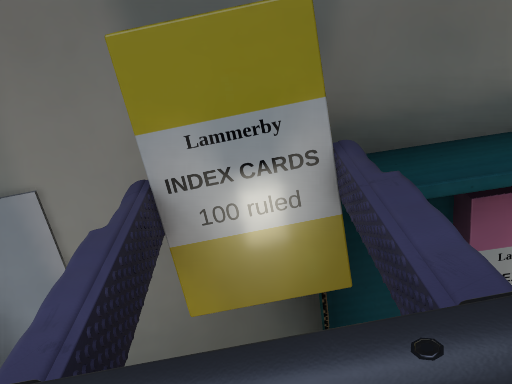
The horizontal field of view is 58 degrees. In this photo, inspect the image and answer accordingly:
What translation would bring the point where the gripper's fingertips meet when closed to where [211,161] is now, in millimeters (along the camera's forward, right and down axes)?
(-17, -14, -10)

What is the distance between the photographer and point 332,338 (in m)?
0.075

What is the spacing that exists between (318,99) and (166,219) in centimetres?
8.1

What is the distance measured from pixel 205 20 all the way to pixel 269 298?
0.125 meters

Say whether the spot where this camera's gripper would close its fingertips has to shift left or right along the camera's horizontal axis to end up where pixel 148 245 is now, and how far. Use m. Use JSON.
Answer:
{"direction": "left", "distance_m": 0.036}

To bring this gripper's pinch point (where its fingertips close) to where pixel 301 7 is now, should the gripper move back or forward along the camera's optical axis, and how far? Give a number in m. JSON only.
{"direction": "back", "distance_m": 0.038}

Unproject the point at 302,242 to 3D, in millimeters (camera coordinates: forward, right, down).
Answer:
(207, 21, 23)

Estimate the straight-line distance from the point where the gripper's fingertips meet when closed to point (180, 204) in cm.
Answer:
3.1

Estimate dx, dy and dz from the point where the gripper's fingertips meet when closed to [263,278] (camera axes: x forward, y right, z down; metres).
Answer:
(0.005, 0.008, 0.043)

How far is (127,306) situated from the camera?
0.463ft

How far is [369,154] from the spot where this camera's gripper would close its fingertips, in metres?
0.125

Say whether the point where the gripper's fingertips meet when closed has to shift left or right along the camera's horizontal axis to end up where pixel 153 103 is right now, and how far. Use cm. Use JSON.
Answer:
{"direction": "left", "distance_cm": 3.6}

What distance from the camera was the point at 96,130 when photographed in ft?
0.965

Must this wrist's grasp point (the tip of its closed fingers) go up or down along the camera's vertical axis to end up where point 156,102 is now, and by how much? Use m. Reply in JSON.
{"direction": "up", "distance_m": 0.032}

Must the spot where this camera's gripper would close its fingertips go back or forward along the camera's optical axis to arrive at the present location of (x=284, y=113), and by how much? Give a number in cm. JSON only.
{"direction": "back", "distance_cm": 2.4}

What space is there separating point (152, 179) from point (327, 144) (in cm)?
7.4

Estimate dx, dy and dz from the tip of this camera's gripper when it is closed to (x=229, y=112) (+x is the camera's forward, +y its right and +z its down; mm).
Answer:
(-25, -6, -28)

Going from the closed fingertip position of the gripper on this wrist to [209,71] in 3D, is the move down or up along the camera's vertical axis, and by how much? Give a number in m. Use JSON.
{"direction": "up", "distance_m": 0.043}

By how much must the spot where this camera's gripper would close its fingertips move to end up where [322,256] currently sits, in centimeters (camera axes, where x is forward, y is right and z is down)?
(0.2, 3.4, 3.2)

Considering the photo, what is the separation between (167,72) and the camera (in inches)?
6.96
